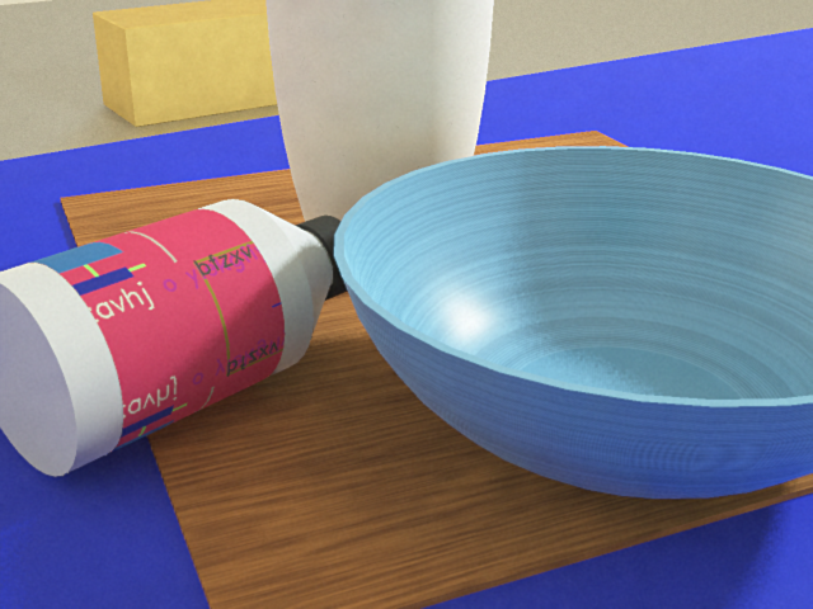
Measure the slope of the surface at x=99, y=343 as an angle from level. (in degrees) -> 59°.
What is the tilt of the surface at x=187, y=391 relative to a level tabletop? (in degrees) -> 74°.
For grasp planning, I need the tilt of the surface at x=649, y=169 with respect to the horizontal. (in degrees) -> 72°.
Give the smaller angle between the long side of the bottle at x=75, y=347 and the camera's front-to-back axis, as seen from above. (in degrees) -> 43°.
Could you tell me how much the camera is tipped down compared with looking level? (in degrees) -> 26°.
